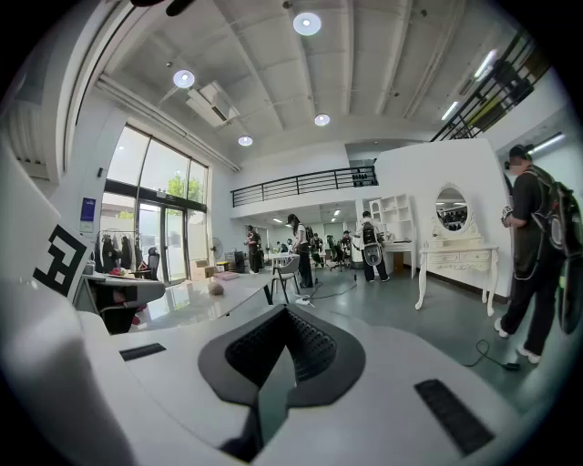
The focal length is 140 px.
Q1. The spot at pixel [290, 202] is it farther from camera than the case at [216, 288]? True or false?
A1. True.

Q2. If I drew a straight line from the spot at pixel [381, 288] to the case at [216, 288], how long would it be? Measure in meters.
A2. 2.686 m.

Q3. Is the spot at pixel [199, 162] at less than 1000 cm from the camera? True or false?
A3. True.

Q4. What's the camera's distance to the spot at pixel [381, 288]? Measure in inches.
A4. 85.8 in.

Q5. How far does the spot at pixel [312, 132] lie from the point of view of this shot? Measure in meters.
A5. 4.869 m.

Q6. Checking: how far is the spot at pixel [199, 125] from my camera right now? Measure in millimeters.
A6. 3558 mm.

